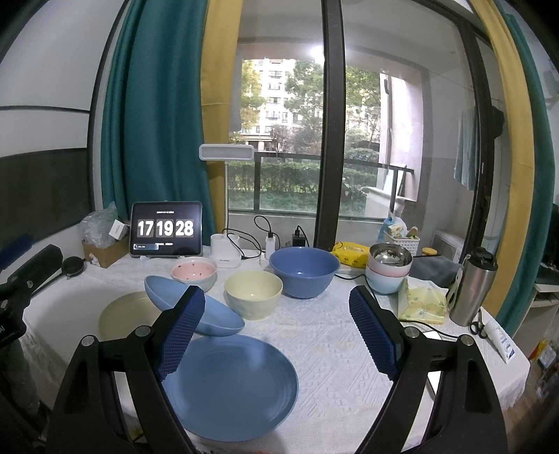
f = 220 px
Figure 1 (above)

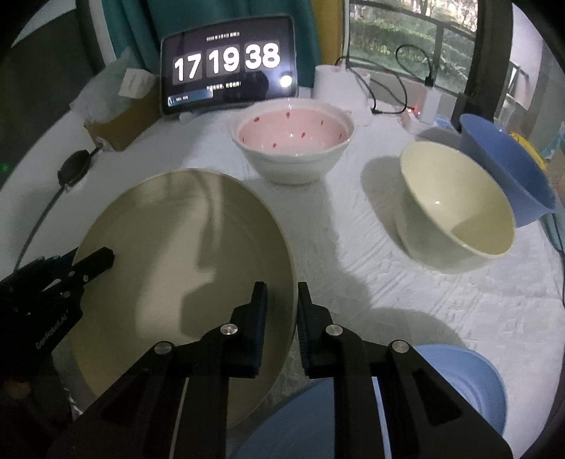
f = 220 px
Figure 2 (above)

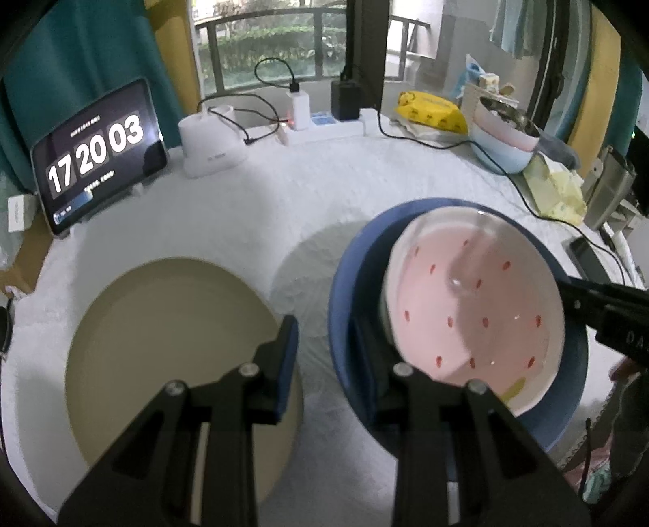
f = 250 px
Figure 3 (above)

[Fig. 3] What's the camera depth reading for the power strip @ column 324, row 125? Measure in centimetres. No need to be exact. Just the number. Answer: 35
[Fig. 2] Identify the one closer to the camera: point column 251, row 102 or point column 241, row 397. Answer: point column 241, row 397
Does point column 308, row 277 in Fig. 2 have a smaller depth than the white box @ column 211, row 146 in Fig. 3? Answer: yes
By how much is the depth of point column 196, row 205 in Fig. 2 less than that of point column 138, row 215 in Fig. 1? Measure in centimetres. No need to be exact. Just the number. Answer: 43
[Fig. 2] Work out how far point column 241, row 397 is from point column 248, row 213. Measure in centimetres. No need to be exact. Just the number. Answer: 12
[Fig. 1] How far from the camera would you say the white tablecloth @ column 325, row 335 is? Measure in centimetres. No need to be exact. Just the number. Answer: 36
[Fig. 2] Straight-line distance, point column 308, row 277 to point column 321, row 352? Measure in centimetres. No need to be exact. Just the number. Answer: 9
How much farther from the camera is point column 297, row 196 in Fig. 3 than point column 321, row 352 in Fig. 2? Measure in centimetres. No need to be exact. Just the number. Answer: 21
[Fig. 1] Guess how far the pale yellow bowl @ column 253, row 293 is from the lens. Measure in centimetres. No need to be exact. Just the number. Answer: 47
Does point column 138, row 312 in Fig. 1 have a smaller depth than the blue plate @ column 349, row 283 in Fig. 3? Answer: no
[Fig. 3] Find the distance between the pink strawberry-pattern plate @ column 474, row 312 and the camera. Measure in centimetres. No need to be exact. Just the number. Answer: 15
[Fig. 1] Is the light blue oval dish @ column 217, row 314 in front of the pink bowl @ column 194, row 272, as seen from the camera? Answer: yes
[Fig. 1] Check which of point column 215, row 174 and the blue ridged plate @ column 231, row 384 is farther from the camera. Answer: point column 215, row 174
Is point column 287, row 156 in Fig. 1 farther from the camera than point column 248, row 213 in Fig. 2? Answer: yes
